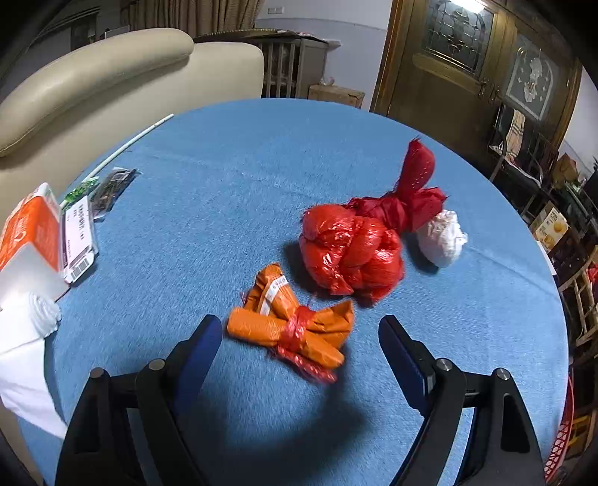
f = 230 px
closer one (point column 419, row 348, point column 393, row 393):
point column 419, row 348
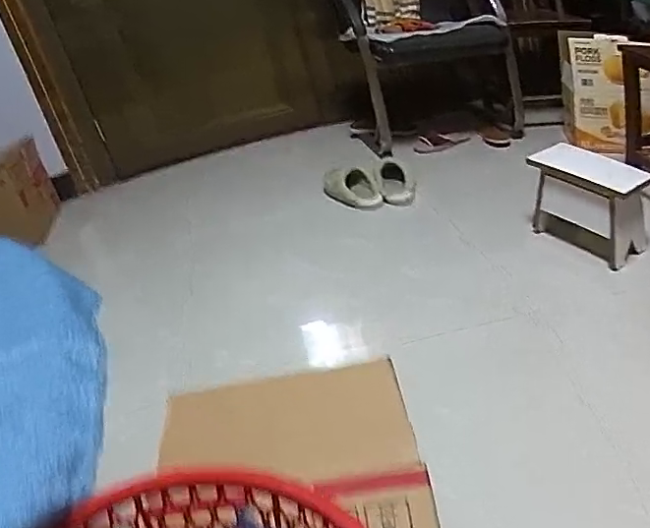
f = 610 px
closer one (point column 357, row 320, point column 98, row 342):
point column 98, row 342
